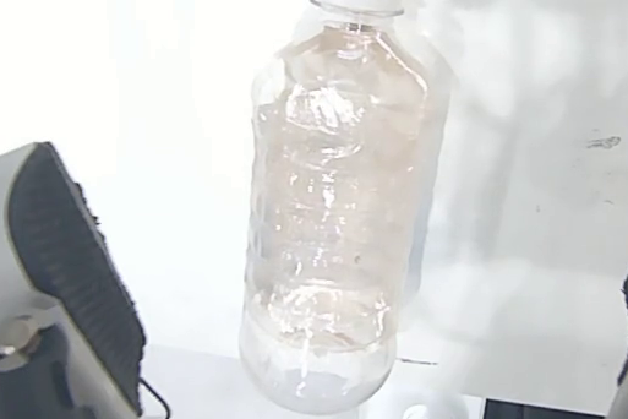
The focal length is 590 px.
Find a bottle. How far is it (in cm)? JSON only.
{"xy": [344, 101], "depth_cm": 18.7}
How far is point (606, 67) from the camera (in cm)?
22.4
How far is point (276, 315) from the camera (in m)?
0.220
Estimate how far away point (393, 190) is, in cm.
20.5
